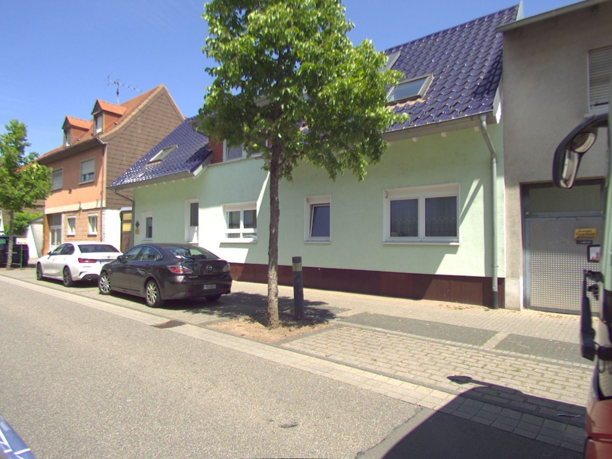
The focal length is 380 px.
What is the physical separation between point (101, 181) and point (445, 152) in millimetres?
19051

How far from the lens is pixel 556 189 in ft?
27.5

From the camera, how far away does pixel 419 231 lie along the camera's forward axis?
10.0 metres

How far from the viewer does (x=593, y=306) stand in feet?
25.9

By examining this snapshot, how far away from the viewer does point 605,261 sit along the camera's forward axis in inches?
309

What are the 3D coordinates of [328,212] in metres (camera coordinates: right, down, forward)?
(0.70, -0.50, 11.86)

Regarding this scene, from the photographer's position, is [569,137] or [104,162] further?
[104,162]

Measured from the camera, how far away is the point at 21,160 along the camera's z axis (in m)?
19.1

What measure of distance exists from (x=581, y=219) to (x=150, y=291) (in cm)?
934

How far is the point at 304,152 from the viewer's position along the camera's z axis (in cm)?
771

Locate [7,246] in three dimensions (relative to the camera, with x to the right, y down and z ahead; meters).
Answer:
(-15.78, 0.89, 19.64)

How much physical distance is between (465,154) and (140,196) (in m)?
15.1

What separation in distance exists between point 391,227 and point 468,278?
90.8 inches

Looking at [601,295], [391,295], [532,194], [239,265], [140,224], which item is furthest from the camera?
[140,224]

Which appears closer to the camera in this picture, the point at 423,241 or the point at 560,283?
the point at 560,283

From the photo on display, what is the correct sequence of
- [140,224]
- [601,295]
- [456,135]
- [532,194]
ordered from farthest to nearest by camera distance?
1. [140,224]
2. [456,135]
3. [532,194]
4. [601,295]

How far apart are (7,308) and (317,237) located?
7997 millimetres

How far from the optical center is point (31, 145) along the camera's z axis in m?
19.2

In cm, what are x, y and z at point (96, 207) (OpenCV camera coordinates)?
(-1205, -120, 2153)

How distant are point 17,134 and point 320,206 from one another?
16896mm

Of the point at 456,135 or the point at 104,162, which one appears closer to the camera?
the point at 456,135

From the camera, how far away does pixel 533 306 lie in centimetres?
849

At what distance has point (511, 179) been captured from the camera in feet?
28.1
